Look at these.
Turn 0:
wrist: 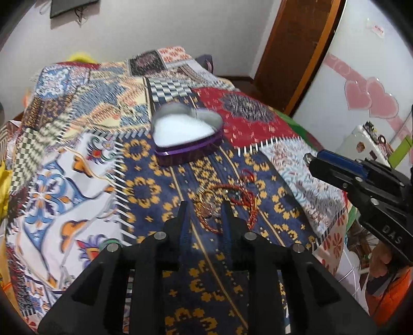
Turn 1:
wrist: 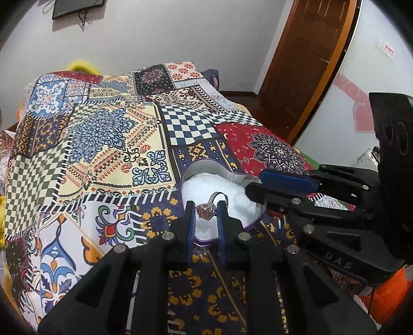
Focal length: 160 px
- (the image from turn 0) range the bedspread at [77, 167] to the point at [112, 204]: 7 cm.
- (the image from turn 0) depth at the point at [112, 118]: 22 cm.
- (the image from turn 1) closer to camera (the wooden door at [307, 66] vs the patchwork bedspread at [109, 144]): The patchwork bedspread.
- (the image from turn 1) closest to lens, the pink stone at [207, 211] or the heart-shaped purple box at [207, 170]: The pink stone.
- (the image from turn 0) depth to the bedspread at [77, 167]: 14 cm.
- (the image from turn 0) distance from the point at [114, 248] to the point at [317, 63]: 125 cm.
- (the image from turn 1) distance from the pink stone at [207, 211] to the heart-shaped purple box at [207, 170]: 7 cm.
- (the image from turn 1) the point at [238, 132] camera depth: 28 cm.
